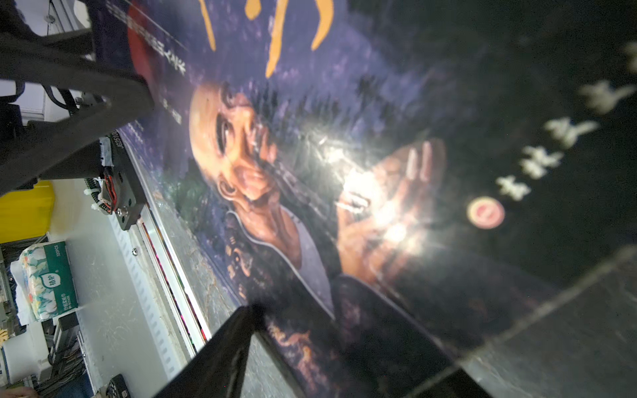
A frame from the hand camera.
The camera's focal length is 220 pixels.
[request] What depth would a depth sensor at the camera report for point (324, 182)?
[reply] 6.2 centimetres
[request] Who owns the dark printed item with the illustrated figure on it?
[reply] The photo can't tell.
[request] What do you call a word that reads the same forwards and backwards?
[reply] A palindrome
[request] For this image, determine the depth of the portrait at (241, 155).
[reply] 8.0 centimetres
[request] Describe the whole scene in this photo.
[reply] A dark printed cover with an illustration of a bald person fills most of the tilted view, close to the camera. Black gripper parts appear around the edges. On the left is a pale work surface with wiring, a yellow object and a green and white package.
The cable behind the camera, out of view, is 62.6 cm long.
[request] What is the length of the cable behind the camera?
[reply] 62.6 cm
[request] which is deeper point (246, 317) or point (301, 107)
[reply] point (246, 317)
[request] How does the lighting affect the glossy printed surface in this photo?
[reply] Bright glare reflects off it and washes out part of the picture.
